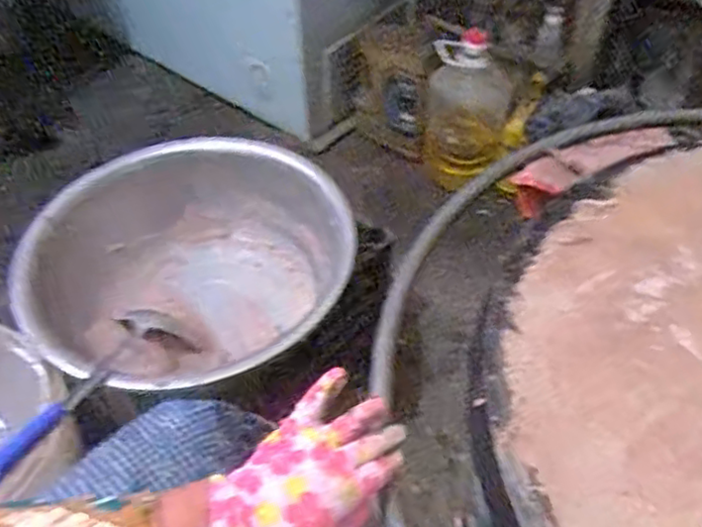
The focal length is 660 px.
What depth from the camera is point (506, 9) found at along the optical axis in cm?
126.1

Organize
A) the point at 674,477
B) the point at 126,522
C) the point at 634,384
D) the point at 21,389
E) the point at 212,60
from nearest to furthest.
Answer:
1. the point at 126,522
2. the point at 674,477
3. the point at 634,384
4. the point at 21,389
5. the point at 212,60

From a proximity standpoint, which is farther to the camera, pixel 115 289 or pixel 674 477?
pixel 115 289

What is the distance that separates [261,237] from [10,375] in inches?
15.31

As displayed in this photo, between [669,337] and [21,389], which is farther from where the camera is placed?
[21,389]

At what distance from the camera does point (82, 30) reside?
1.408 meters

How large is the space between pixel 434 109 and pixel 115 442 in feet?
3.500

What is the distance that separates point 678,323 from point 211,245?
27.19 inches

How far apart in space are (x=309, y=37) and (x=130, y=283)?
70.8 cm

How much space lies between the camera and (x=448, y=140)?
1480 mm

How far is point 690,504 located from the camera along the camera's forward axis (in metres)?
0.451

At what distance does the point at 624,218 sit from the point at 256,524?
0.426 m

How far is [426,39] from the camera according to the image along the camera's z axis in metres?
1.372

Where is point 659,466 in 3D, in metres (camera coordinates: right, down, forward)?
(0.226, 0.148, 0.469)

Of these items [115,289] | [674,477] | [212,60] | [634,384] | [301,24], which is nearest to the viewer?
[674,477]

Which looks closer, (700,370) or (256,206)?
(700,370)

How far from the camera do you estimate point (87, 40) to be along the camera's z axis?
1470 mm

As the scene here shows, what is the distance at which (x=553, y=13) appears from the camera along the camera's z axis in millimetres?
1205

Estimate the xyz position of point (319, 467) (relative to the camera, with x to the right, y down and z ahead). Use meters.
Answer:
(-0.021, 0.136, 0.441)

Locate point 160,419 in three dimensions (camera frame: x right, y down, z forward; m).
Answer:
(-0.161, 0.132, 0.568)

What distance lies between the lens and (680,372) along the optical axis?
1.696 feet

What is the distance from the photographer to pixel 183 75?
1.519 meters

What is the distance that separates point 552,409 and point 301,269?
54.5 centimetres
